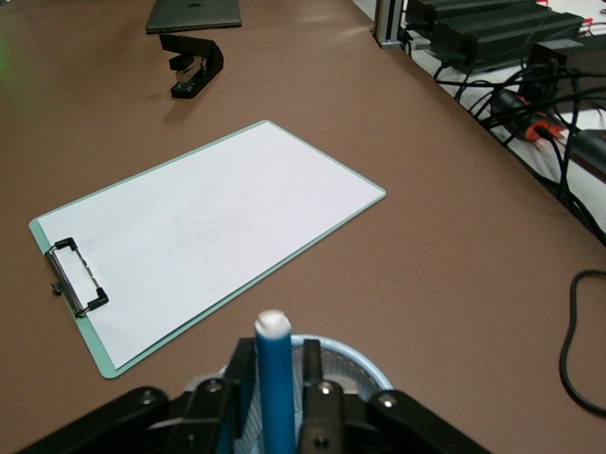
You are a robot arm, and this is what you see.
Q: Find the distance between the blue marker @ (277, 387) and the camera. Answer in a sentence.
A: The z-distance from the camera to the blue marker @ (277, 387) is 134 mm.
